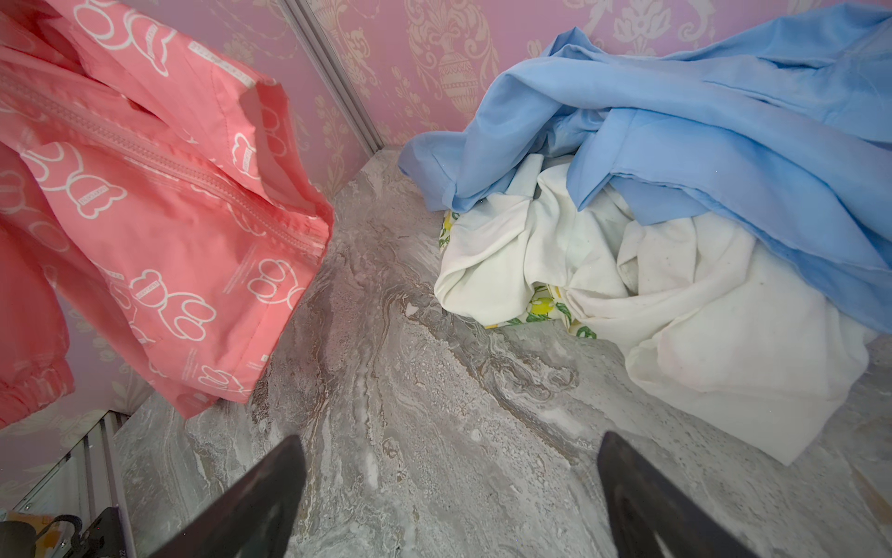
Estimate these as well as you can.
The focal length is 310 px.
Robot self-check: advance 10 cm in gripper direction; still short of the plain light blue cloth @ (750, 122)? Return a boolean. true
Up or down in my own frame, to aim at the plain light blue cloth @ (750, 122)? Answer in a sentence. To point straight at the plain light blue cloth @ (750, 122), the robot's hand shifts in its camera picture up.
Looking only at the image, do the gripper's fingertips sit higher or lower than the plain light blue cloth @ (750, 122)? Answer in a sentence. In the image, the gripper's fingertips appear lower than the plain light blue cloth @ (750, 122).
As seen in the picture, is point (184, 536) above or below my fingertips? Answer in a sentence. Point (184, 536) appears below the fingertips in the picture.
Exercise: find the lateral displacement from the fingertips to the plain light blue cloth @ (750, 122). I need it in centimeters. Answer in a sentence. In the left-right direction, the plain light blue cloth @ (750, 122) is displaced from the claw by 20.7 cm right.
